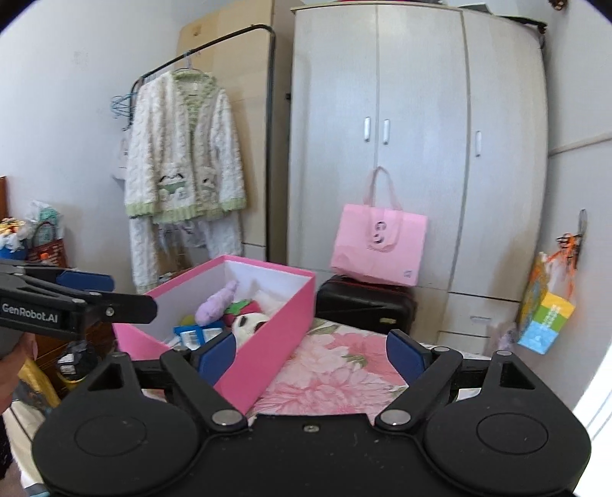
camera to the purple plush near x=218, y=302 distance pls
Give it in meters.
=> Somewhere near 0.437 m.
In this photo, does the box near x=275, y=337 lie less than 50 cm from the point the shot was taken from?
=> Yes.
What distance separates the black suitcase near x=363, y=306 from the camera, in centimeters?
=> Depth: 95.7 cm.
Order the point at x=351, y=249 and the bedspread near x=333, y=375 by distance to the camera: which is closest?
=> I'd say the bedspread near x=333, y=375.
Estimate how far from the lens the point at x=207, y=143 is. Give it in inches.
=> Somewhere near 42.6 in.
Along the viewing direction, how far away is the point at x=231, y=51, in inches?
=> Maybe 43.9 in.
